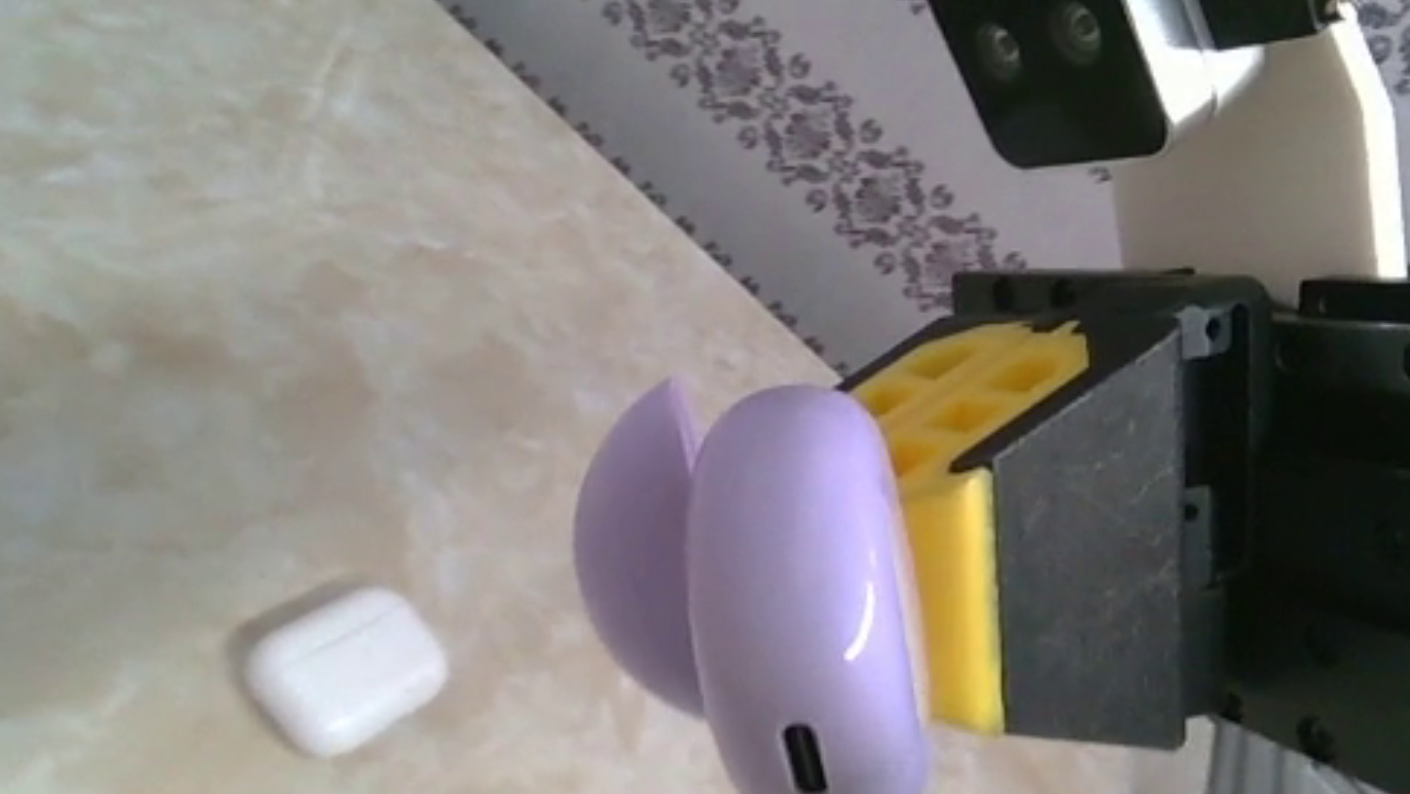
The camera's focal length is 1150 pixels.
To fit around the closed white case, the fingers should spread 5.6 cm.
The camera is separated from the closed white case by 35.3 cm.
